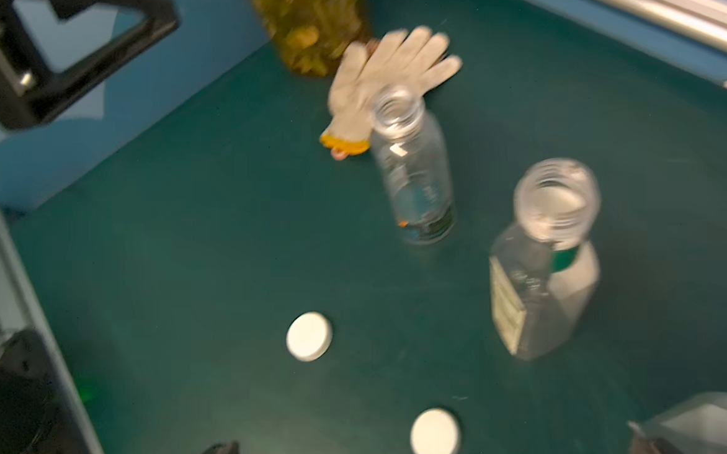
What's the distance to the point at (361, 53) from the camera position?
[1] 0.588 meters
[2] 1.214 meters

[1] 0.588 meters

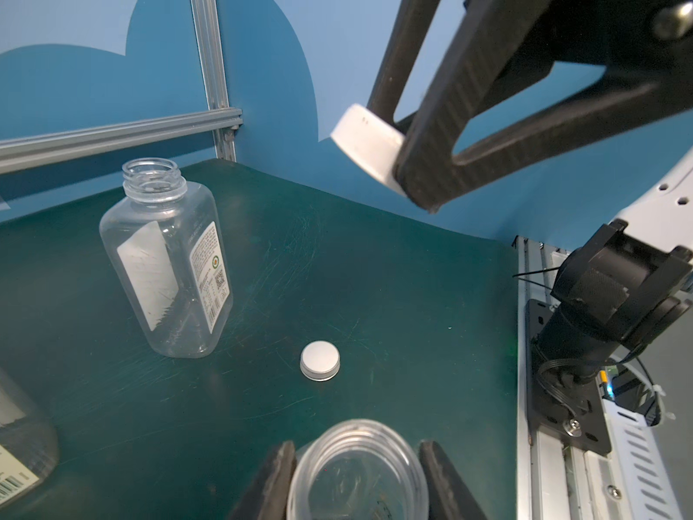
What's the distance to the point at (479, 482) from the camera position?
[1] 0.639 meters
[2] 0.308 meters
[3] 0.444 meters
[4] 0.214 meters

[4] 0.214 meters

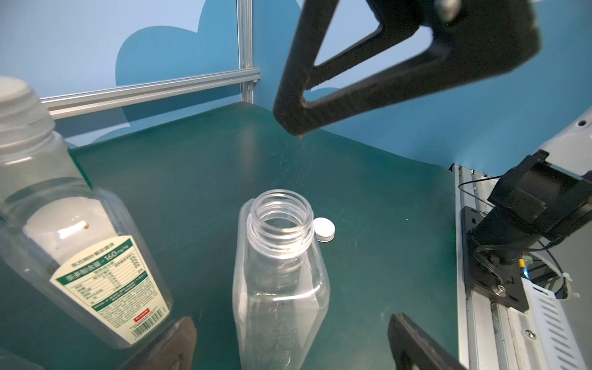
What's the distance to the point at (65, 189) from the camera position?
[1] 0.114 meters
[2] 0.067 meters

[1] 0.114 meters

